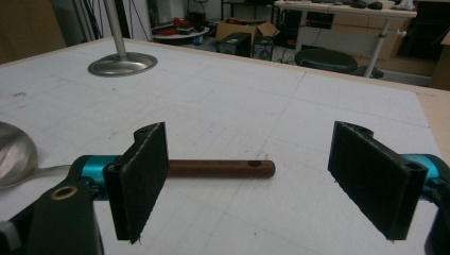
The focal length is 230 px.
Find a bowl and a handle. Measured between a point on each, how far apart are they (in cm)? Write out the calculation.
Bowl: at (16, 154), depth ≈ 24.3 cm
Handle: at (221, 169), depth ≈ 23.2 cm
Difference across the image ≈ 21.8 cm
Depth difference = 24.3 − 23.2 = 1.1 cm
Total distance = √(difference across the image² + depth difference²) = √(21.8² + 1.1²) = 21.8 cm
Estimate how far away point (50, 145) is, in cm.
28.3
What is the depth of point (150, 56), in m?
0.555
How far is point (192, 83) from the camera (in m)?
0.438
